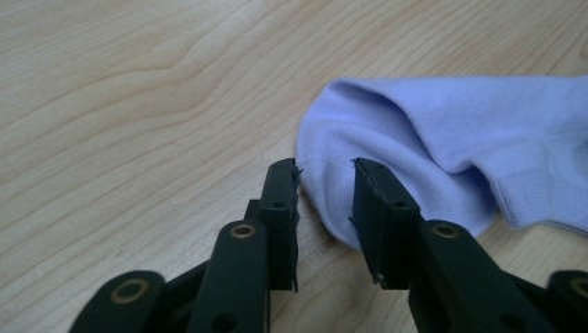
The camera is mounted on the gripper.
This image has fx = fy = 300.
estimated depth of the spot at pixel (85, 118): 0.122 meters.
depth excess of the spot at pixel (509, 22) over the spot at pixel (207, 169): 0.044 meters.
camera proximity the spot at pixel (523, 136) vs the spot at pixel (382, 194): The spot at pixel (382, 194).
measured depth of the spot at pixel (567, 144): 0.124 meters.
est. distance the spot at pixel (509, 22) to the spot at pixel (567, 144): 0.077 meters.
